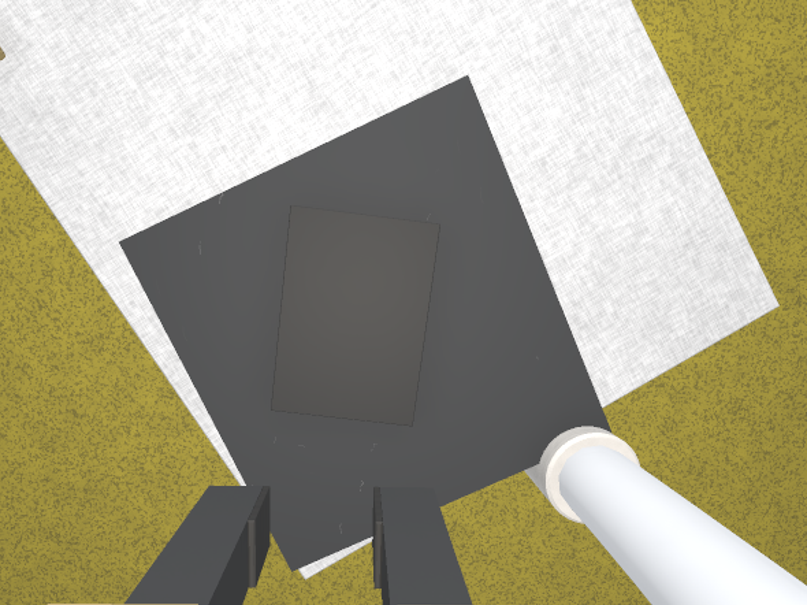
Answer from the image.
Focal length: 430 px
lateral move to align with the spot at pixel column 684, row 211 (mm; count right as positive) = 303
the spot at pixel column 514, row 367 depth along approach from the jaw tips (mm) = 291
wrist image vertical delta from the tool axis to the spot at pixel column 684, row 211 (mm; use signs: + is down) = -118
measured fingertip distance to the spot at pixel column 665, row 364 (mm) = 417
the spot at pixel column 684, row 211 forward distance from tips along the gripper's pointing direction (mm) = 291
